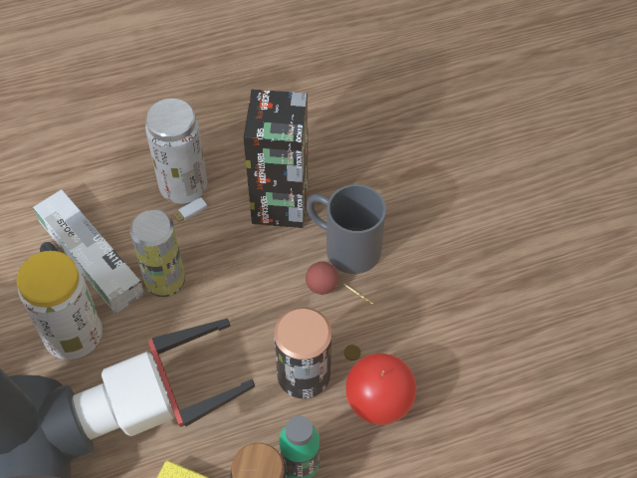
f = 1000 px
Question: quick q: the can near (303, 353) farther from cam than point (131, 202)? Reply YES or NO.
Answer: NO

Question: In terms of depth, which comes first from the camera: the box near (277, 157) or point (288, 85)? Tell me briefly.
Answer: Going with the box near (277, 157).

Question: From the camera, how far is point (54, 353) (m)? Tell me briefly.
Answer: Approximately 1.24 m.

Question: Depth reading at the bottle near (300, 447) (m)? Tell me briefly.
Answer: Somewhere near 1.10 m.

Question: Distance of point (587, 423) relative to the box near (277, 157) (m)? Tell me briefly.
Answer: About 0.50 m.

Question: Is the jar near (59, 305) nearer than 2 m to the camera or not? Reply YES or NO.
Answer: YES

